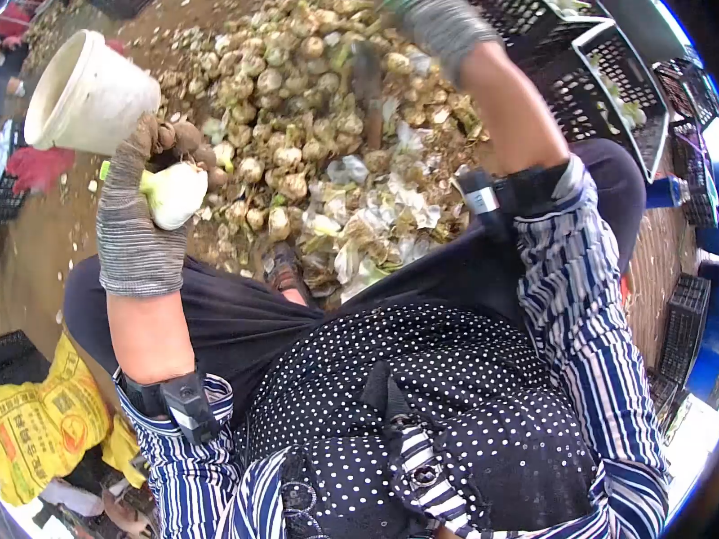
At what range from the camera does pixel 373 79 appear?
43.4cm

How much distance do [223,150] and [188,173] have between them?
44.2cm

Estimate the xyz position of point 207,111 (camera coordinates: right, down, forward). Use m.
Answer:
(-0.364, -0.395, 0.522)

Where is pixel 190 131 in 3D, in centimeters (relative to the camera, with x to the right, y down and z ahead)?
(-11.2, -9.5, 14.4)

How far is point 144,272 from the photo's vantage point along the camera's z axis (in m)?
0.147

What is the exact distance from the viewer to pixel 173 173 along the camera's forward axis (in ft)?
0.477

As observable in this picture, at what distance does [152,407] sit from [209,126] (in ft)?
2.031

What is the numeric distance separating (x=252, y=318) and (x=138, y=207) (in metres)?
0.178

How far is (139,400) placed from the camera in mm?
157

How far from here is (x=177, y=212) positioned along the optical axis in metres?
0.147

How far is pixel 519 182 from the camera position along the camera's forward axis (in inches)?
7.43

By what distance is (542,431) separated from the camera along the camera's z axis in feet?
0.374

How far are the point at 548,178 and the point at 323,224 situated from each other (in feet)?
1.303

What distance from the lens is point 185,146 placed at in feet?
0.480

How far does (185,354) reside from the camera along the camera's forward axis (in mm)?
198

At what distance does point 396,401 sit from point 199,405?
0.477 feet

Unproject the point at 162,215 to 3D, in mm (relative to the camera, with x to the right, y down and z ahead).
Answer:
(-127, -36, 144)
